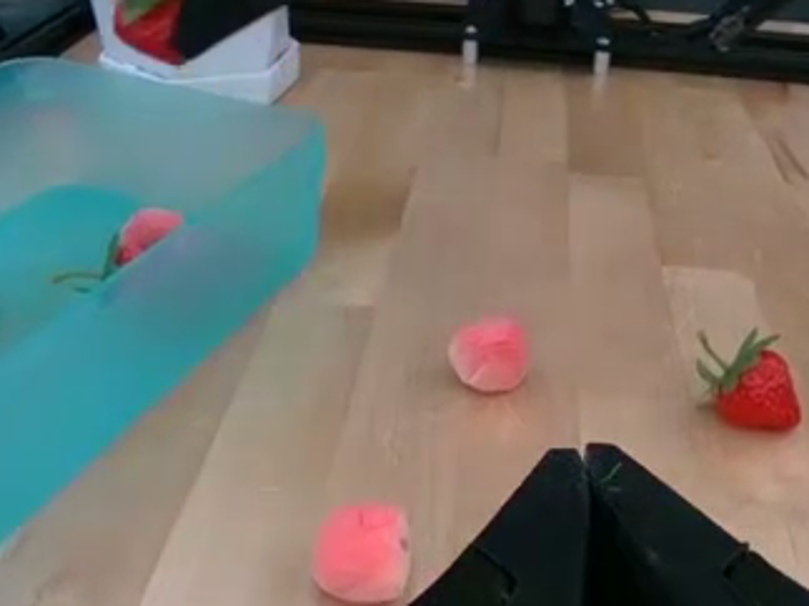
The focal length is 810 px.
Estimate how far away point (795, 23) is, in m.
0.715
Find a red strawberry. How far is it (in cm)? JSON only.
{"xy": [755, 389], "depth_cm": 32.2}
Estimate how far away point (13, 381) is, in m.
0.249
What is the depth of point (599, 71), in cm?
66.7
